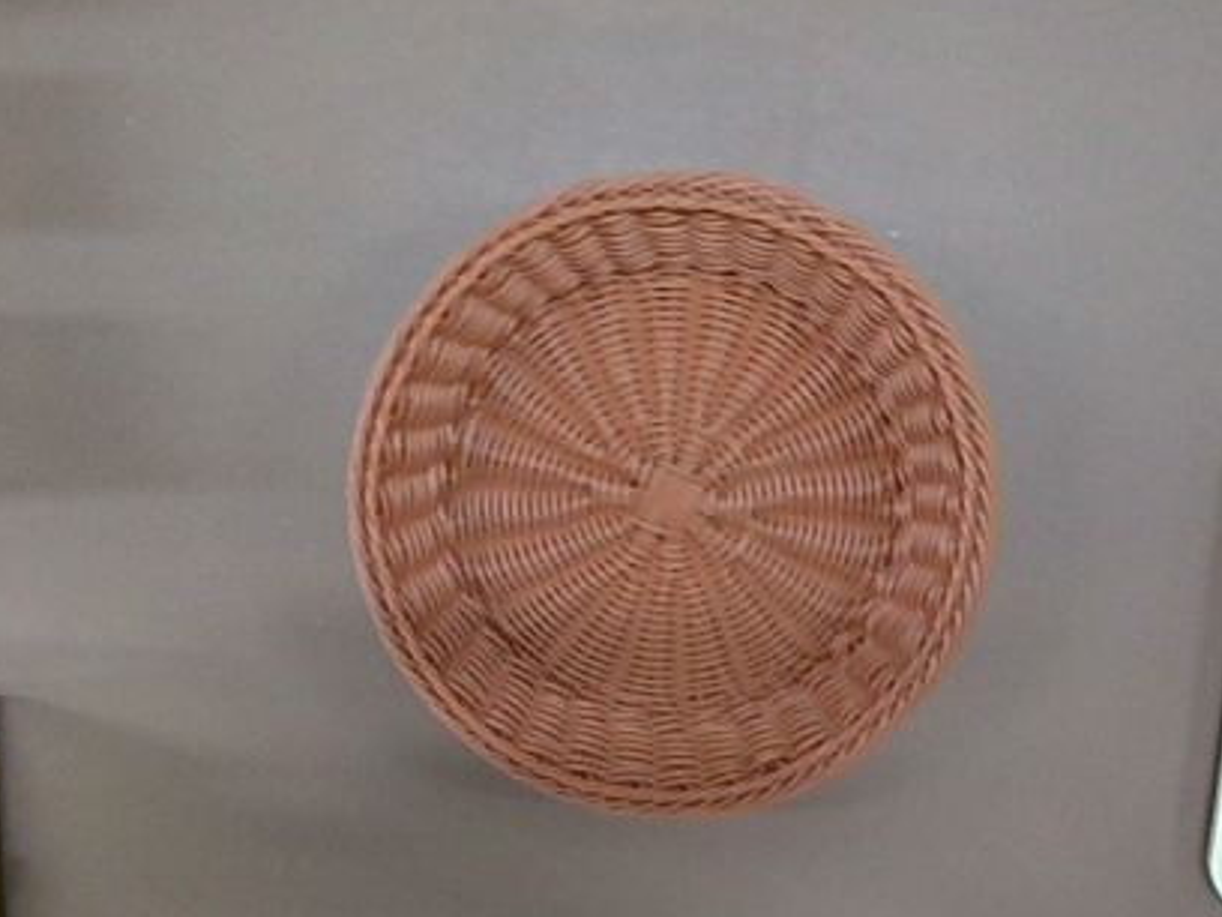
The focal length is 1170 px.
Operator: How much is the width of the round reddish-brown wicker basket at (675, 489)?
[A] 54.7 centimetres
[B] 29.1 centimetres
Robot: [B] 29.1 centimetres
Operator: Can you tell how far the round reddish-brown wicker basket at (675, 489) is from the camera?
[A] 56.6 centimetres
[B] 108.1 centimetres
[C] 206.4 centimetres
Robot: [A] 56.6 centimetres
